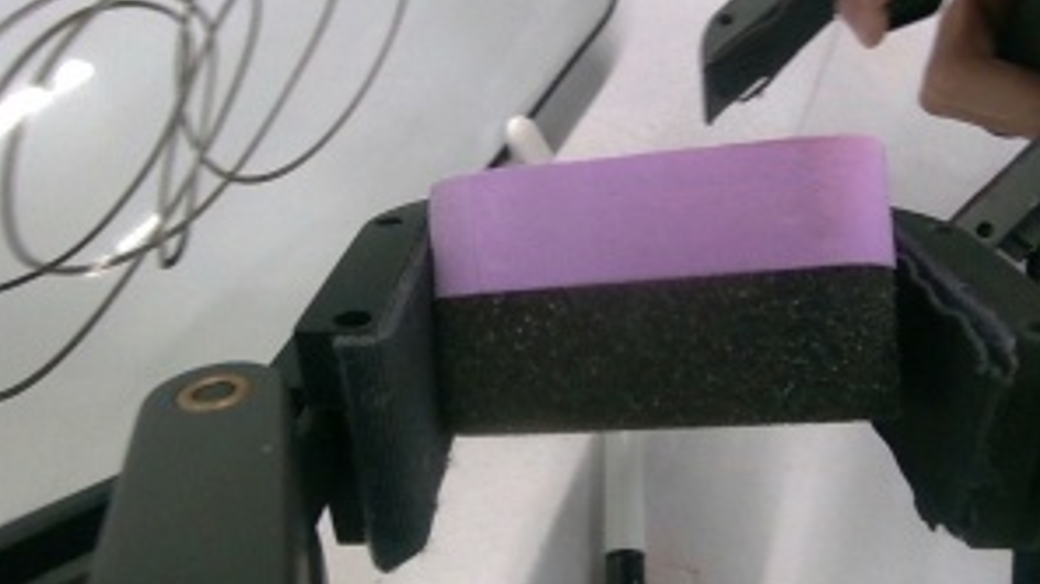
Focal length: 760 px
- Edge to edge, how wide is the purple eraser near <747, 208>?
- Just about 1.5 cm.
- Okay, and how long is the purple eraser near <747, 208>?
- Approximately 5.6 cm.
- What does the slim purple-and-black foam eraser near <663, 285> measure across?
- It measures about 3.3 cm.
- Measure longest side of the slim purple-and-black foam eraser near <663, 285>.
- It measures roughly 5.6 cm.
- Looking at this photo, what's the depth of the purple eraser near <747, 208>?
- The camera is 9.1 cm from the purple eraser near <747, 208>.
